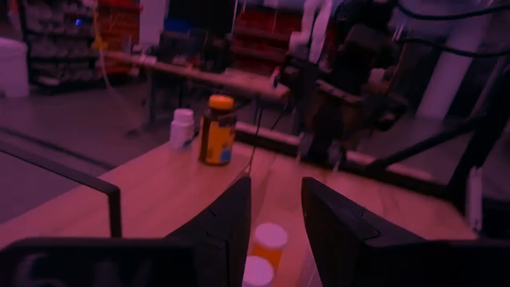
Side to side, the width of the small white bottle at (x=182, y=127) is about fifty-three millimetres.
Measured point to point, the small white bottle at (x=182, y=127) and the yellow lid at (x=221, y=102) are one hundred sixteen millimetres apart.
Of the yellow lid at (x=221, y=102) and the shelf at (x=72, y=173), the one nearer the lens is the shelf.
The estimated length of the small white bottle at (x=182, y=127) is eighty-nine millimetres.
